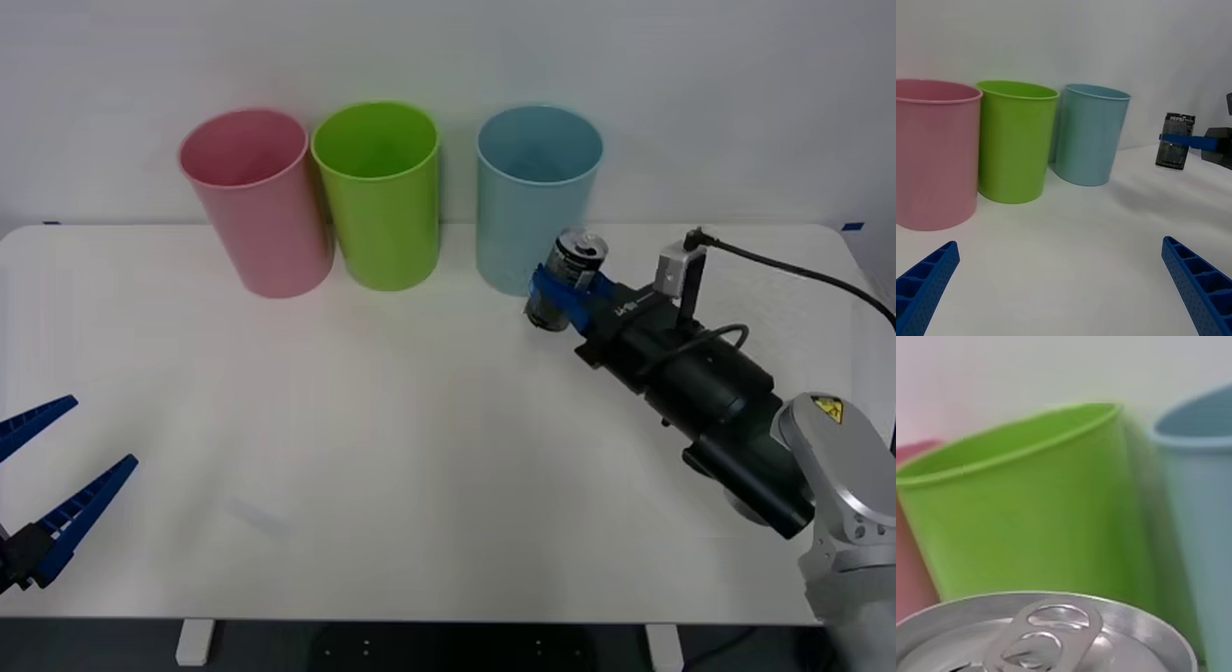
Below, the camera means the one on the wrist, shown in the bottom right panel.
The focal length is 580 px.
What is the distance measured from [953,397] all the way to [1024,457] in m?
0.22

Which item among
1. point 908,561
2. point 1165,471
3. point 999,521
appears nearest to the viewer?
point 1165,471

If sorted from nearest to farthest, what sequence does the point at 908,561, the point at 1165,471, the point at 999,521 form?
1. the point at 1165,471
2. the point at 999,521
3. the point at 908,561

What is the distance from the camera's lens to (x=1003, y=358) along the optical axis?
1.550 feet

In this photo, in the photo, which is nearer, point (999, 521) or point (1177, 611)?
point (999, 521)

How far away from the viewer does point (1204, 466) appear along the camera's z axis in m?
0.22

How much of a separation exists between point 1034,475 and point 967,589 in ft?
0.27

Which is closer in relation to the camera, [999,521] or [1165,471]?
[1165,471]

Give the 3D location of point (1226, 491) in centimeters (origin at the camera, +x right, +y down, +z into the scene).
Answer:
(5.8, -0.4, 21.4)

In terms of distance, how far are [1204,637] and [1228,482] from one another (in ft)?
0.30

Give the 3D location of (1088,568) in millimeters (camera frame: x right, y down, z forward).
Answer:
(14, 40, 347)

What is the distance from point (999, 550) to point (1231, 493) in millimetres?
157

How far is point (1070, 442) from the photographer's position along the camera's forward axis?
1.085 feet

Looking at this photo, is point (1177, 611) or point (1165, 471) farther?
point (1177, 611)

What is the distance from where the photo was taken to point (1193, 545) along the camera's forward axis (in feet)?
0.80

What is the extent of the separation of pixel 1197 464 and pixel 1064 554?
5.39 inches

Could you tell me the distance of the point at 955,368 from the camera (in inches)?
19.81

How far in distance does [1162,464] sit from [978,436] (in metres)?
0.26

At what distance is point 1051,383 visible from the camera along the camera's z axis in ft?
1.50

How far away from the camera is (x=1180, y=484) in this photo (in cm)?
23.5

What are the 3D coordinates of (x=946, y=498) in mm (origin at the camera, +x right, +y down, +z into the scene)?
(-66, -2, 326)

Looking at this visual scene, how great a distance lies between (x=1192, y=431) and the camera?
0.32 metres

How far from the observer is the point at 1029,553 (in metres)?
0.33
